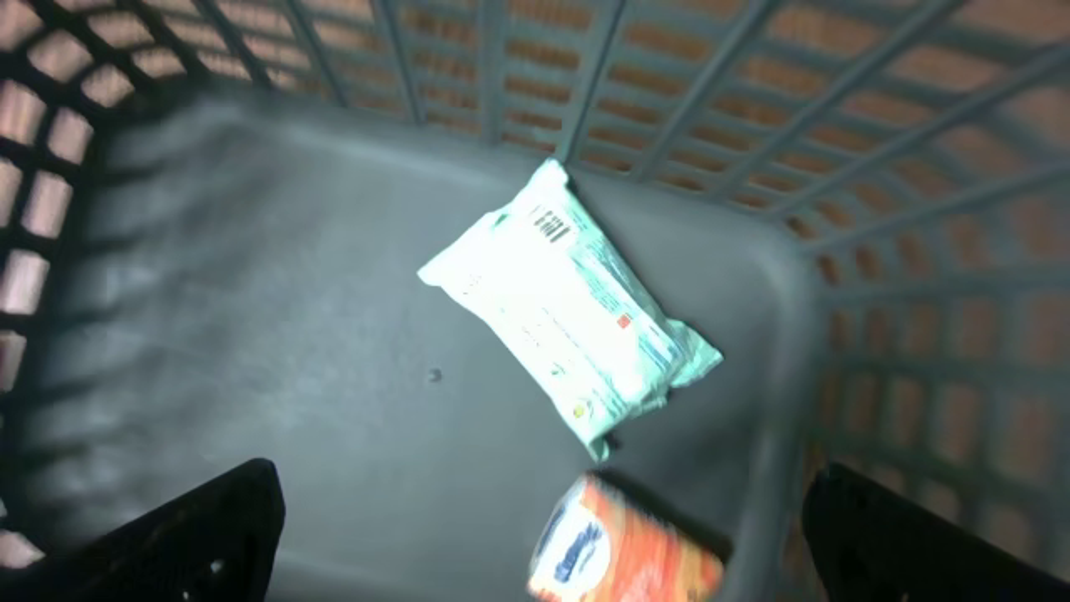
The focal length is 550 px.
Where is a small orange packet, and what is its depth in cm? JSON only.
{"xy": [614, 557], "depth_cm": 24.2}
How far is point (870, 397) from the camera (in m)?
0.231
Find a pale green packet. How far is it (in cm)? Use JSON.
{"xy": [532, 270], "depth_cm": 25.0}
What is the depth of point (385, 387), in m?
0.264
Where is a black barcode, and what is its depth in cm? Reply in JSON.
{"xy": [552, 226], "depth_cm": 25.5}
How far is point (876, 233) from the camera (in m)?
0.226
